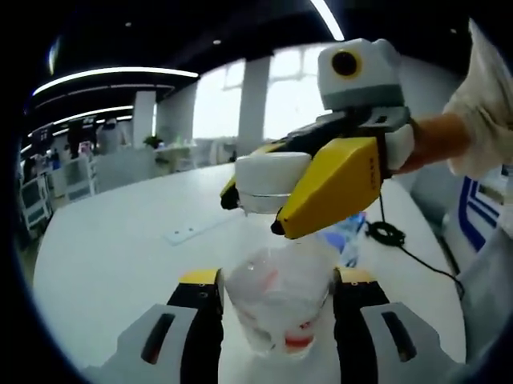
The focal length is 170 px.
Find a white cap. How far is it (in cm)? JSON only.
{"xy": [268, 178], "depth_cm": 6.0}
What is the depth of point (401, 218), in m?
0.481
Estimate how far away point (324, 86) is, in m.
0.124
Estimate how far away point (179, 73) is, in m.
2.689
